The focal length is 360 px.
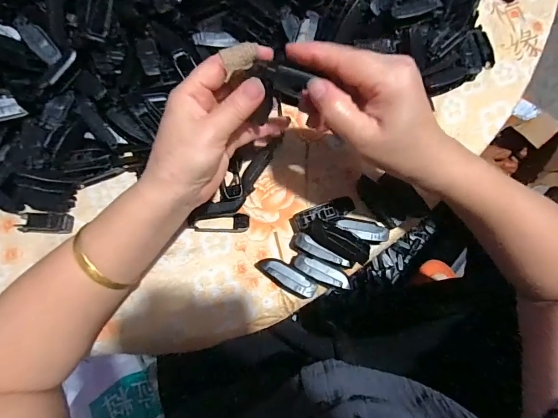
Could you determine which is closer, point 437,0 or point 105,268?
point 105,268

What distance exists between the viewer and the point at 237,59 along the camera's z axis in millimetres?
257

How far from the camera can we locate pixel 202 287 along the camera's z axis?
32.8 centimetres

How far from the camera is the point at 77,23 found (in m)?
0.306

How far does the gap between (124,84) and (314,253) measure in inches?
9.12

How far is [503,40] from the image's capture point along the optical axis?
0.394m

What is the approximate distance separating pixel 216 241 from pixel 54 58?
21.0 centimetres

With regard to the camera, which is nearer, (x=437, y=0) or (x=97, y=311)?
(x=97, y=311)

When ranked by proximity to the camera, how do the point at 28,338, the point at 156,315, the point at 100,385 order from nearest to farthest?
the point at 28,338
the point at 156,315
the point at 100,385

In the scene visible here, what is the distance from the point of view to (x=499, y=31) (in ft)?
1.304

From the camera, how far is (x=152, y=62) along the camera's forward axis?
1.099 feet

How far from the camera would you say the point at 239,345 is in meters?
0.544

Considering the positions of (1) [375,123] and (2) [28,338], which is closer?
(1) [375,123]

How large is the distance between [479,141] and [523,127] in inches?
32.62

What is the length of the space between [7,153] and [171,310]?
0.202 m

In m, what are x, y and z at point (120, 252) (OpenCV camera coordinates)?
(-0.114, 0.031, 0.257)

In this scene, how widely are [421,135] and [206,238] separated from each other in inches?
8.04

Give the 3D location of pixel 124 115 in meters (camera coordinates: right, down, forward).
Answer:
(-0.141, -0.085, 0.328)

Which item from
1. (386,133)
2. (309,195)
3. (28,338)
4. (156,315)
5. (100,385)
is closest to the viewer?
(386,133)

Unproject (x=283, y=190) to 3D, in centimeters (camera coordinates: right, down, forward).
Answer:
(0.5, -1.8, 35.2)

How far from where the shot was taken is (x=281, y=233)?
34.2cm

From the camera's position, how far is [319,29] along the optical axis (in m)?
0.343

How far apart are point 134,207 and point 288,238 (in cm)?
14.4
